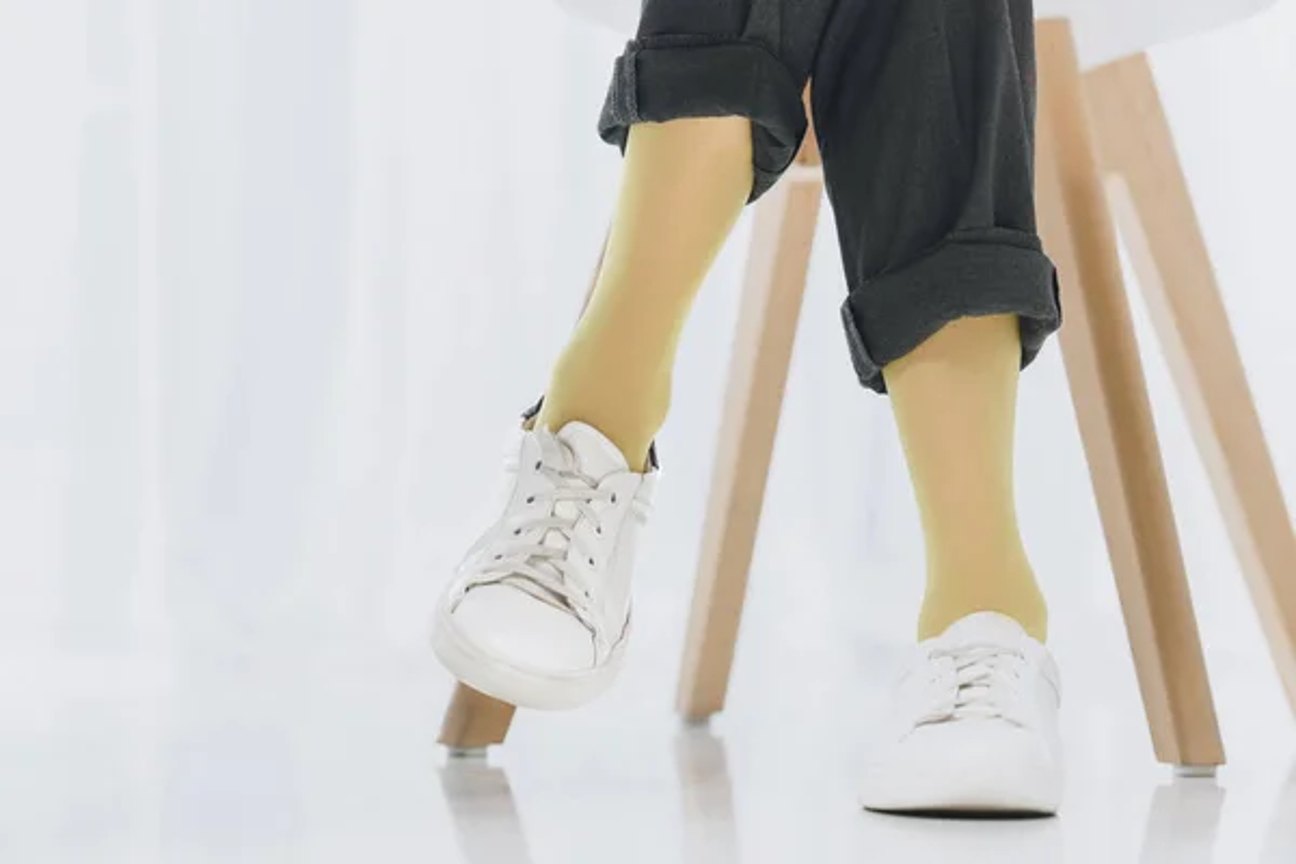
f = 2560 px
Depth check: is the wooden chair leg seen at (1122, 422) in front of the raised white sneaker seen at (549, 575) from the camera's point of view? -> Nope
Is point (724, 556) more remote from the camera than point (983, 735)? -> Yep
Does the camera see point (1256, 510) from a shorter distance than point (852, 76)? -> Nope
